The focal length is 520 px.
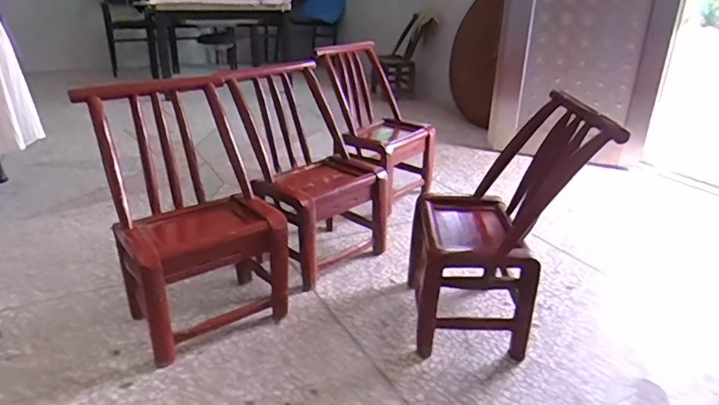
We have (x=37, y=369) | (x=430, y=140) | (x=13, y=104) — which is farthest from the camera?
(x=430, y=140)

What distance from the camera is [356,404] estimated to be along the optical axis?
1239 millimetres

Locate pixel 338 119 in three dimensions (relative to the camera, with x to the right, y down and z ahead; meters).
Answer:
(-0.088, -0.358, 2.234)

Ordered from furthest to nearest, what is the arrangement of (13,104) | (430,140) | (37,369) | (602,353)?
(430,140)
(13,104)
(602,353)
(37,369)

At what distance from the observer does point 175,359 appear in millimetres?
1351

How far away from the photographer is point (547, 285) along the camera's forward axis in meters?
1.758

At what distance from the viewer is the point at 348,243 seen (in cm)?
203.1

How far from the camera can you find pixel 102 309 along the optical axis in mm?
1578

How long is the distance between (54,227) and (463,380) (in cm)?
173.6

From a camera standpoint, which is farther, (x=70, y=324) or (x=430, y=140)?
(x=430, y=140)

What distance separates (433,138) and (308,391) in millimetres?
1690

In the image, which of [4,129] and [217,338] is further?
[4,129]

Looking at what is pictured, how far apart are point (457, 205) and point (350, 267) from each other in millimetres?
466

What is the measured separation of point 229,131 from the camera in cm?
164.3

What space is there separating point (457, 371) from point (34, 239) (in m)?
1.668

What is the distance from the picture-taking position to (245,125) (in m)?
1.732

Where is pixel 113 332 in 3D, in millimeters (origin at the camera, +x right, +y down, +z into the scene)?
(-692, 366, 1469)

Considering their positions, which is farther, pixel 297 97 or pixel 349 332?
pixel 297 97

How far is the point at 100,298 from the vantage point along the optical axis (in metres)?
1.637

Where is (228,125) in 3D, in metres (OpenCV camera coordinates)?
(-0.421, -0.248, 1.671)

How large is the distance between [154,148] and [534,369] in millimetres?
1210

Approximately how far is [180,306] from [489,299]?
37.51 inches

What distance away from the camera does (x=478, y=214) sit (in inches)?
61.92
